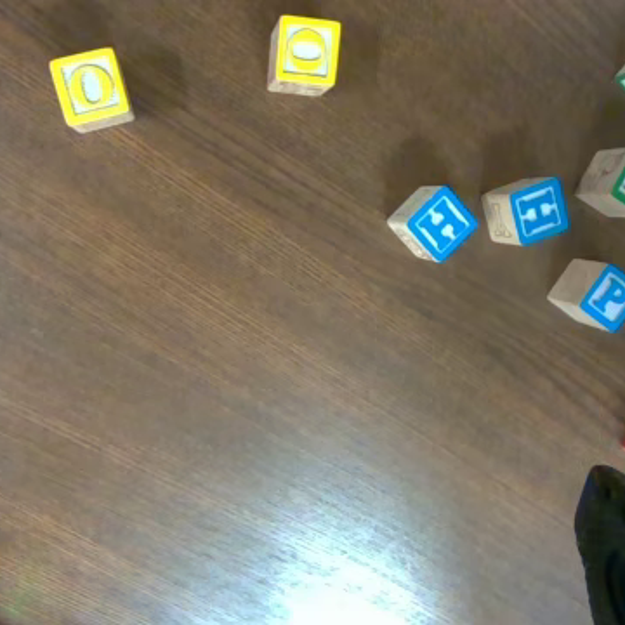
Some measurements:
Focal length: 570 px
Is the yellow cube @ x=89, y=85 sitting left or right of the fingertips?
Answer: left
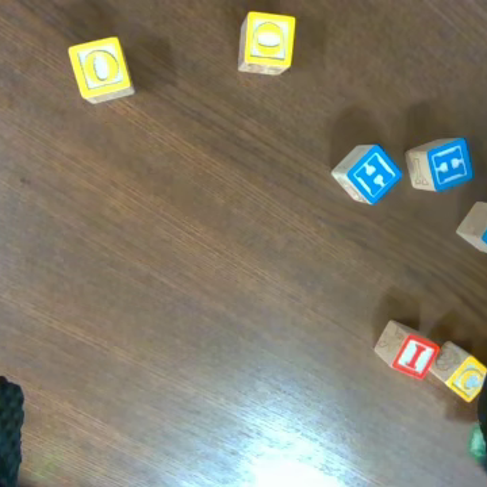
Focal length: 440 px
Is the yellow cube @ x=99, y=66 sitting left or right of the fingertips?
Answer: left
